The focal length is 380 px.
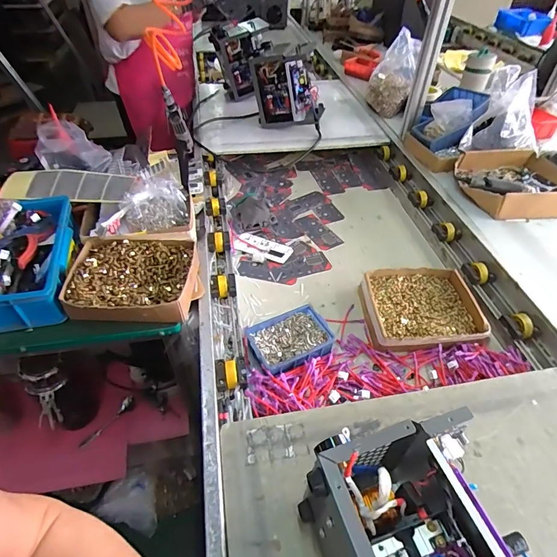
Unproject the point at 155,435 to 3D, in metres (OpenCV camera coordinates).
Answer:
(-0.306, 0.392, 0.937)

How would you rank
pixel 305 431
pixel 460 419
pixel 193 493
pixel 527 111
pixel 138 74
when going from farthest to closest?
pixel 138 74 → pixel 193 493 → pixel 527 111 → pixel 305 431 → pixel 460 419

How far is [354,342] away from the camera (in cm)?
74.4

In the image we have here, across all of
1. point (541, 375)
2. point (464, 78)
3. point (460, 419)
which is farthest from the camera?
point (464, 78)

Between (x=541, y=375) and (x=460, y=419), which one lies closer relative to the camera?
(x=460, y=419)

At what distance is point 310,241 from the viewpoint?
38.55 inches

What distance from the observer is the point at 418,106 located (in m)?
1.126

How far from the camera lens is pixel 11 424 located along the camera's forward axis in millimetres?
905

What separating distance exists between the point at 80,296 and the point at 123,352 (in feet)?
0.938

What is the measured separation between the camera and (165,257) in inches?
29.01

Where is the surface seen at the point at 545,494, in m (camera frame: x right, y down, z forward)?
(0.345, 0.279, 0.485)

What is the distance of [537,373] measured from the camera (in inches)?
24.35

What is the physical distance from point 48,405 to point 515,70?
5.377 ft

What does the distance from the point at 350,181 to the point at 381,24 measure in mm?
1229

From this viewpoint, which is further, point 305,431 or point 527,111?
point 527,111

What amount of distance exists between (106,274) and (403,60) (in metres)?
1.298

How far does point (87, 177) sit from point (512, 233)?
97.2 centimetres

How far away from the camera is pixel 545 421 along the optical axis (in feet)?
1.831

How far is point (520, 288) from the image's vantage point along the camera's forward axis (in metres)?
0.755

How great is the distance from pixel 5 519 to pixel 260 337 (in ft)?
1.475

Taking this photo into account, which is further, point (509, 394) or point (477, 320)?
point (477, 320)

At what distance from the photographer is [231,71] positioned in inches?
54.03

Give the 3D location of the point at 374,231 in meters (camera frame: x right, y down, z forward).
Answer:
(0.259, -0.128, 1.017)
